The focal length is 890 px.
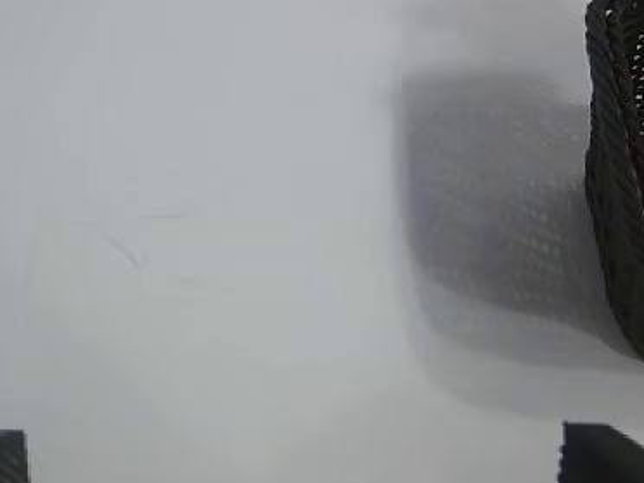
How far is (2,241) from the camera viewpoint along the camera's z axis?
0.435 m

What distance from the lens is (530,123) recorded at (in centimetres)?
52.8

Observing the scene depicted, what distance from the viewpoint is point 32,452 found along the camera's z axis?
0.364 metres

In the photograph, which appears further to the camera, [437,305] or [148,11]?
[148,11]

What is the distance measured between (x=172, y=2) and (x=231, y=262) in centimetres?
21.6

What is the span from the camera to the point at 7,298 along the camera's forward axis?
41.3 centimetres

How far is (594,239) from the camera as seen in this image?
0.472m

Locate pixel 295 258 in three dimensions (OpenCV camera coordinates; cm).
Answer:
(-1.3, 0.9, 44.5)

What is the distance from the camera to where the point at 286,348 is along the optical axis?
1.343 feet

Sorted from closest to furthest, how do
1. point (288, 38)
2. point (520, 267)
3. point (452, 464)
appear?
point (452, 464) → point (520, 267) → point (288, 38)

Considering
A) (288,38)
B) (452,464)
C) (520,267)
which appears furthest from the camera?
(288,38)

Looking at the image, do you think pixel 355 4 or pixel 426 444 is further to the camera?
pixel 355 4

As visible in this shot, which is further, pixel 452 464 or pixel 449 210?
pixel 449 210

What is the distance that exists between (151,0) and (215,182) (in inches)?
6.48

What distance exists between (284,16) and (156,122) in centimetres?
12.5

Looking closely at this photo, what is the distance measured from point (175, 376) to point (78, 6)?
0.281 meters

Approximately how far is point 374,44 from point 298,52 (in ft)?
0.162

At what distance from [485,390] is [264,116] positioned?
20.6 centimetres

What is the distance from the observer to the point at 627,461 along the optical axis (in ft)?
0.351

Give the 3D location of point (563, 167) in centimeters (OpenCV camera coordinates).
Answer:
(13.5, -4.1, 50.6)

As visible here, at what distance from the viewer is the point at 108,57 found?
20.99 inches

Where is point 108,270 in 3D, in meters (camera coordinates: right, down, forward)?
(-0.103, 0.014, 0.429)

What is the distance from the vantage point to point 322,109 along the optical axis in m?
0.521
